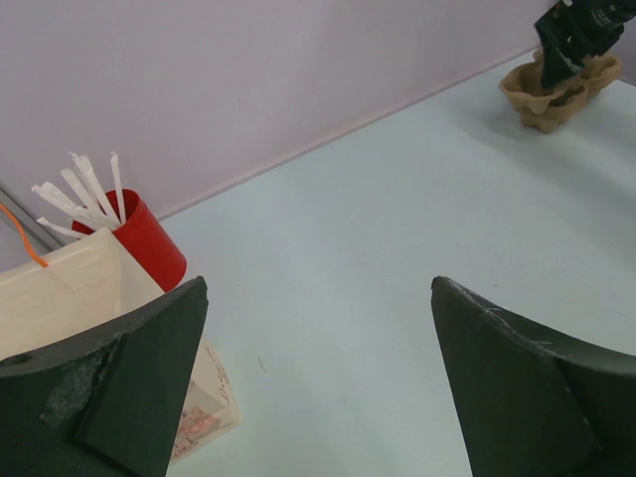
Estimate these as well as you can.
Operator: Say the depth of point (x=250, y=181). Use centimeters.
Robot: Its depth is about 78.6 centimeters.
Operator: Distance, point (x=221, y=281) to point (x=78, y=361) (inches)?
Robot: Roughly 22.4 inches in a straight line.
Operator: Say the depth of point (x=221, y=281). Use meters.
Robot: The camera is 0.629 meters from point (x=221, y=281).
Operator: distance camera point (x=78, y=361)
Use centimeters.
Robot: It's roughly 7.4 centimeters from the lens.
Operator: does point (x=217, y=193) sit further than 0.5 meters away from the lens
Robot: yes
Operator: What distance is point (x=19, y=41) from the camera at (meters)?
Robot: It's 0.530 meters away.
